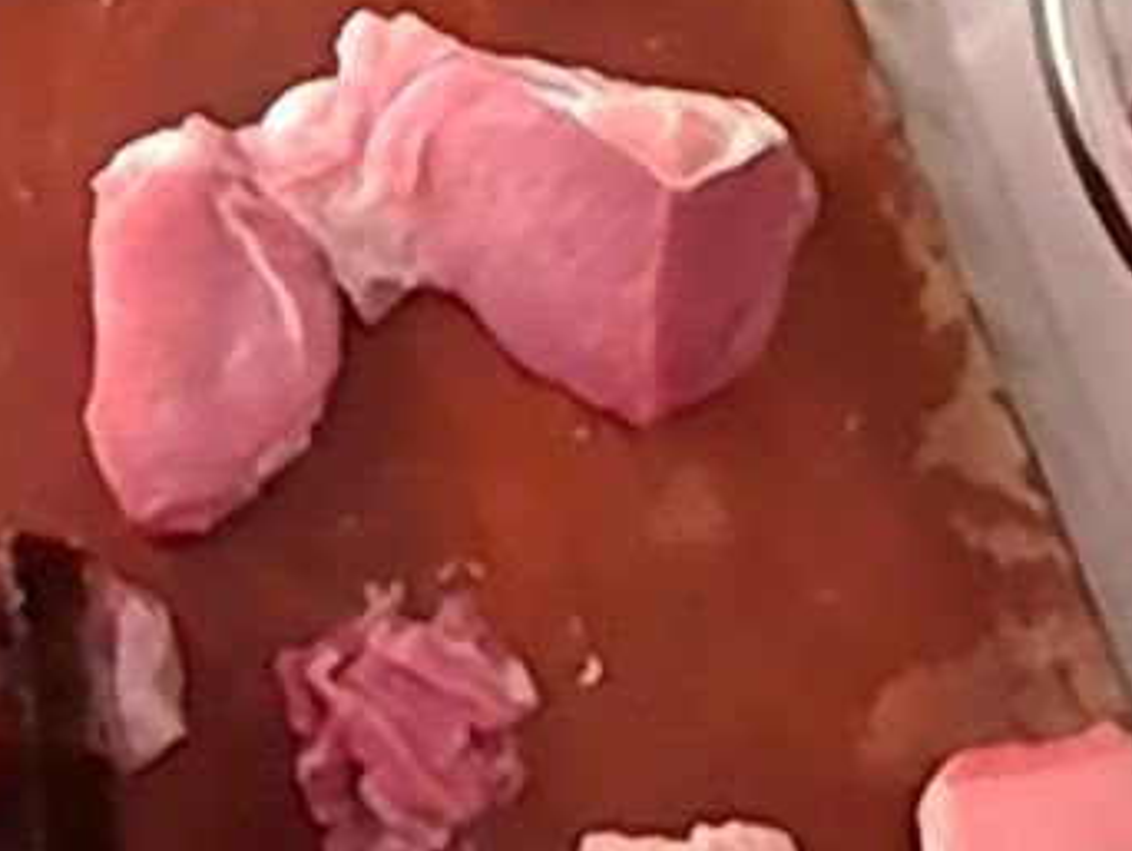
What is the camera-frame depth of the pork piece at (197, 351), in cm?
52.6
